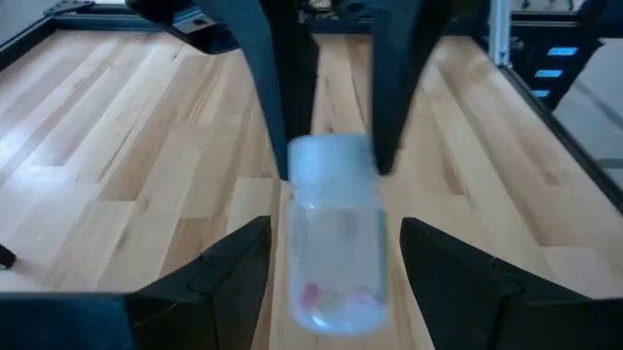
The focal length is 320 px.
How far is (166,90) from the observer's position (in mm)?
420

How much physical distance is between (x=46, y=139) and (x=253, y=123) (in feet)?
0.753

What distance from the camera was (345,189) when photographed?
0.100m

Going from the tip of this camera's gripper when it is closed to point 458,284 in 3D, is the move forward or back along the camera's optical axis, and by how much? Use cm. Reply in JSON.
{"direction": "back", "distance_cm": 3.6}

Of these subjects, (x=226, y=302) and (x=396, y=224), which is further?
(x=396, y=224)

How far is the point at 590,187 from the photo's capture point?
31.3cm

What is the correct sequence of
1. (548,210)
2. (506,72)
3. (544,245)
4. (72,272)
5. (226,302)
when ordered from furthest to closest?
1. (506,72)
2. (548,210)
3. (544,245)
4. (72,272)
5. (226,302)

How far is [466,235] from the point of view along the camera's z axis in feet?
0.891

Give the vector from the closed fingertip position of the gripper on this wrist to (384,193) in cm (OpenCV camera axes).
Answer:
(5.8, -0.3, 19.3)

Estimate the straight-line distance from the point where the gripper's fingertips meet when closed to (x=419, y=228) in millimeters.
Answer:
27

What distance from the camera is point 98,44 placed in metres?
0.512

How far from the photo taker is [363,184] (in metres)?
0.102

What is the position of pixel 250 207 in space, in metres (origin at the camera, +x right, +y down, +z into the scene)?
(-0.057, 0.027, 0.288)

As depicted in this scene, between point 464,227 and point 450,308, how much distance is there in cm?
22.4

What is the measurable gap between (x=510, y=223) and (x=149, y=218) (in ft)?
1.058

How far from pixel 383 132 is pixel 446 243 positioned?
1.63 inches

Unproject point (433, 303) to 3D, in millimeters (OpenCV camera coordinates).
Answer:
(33, 34, 85)

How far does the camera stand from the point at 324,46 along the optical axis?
51.8 cm

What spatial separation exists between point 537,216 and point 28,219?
457mm

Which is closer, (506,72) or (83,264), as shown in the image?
(83,264)

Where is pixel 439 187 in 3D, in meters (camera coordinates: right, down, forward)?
(0.124, 0.009, 0.310)

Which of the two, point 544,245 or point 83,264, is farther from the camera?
point 544,245

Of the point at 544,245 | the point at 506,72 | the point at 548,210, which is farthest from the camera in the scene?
the point at 506,72

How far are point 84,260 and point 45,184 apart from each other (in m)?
0.111

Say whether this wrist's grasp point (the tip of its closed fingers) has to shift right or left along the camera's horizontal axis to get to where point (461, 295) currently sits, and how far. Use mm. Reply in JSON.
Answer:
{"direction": "right", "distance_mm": 24}

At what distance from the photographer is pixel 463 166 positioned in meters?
0.330

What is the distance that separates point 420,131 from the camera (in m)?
0.369
